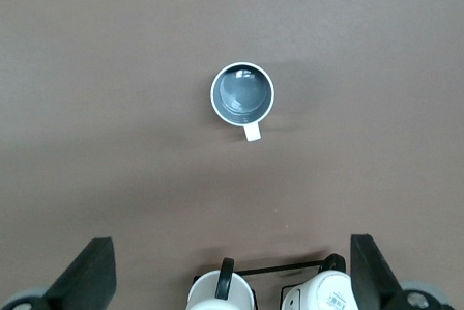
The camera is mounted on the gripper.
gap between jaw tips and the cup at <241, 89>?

0.45 metres

